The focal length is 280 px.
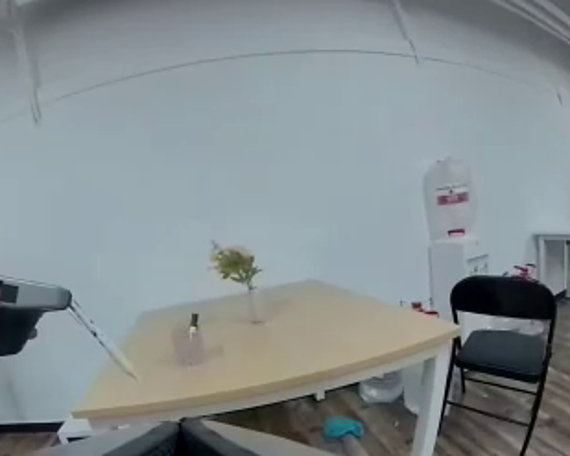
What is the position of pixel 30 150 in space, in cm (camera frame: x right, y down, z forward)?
(-143.6, -55.5, 120.5)

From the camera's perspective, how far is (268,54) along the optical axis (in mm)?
1713

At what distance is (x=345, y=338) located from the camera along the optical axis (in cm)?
74.8

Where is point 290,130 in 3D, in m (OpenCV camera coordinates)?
(0.049, -0.574, 1.701)

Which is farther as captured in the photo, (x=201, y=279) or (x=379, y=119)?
(x=379, y=119)

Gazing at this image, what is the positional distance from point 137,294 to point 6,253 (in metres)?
0.889

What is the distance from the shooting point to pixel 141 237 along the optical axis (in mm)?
1377

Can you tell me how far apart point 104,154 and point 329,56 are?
1551mm

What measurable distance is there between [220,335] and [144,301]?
0.732 meters

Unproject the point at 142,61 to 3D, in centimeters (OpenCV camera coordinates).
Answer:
(-76.8, -105.4, 147.2)

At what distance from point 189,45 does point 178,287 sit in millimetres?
1482

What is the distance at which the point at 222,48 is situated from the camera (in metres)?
1.629

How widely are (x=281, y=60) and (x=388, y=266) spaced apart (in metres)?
1.432

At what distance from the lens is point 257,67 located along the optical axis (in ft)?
5.517

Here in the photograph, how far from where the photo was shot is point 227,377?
0.573 metres

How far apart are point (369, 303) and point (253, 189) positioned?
885 mm

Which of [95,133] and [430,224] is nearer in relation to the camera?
[95,133]

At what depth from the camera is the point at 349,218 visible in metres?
1.773

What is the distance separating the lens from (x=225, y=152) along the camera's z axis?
1.569m

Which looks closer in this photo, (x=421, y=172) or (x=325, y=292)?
(x=325, y=292)

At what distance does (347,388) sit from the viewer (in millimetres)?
1700
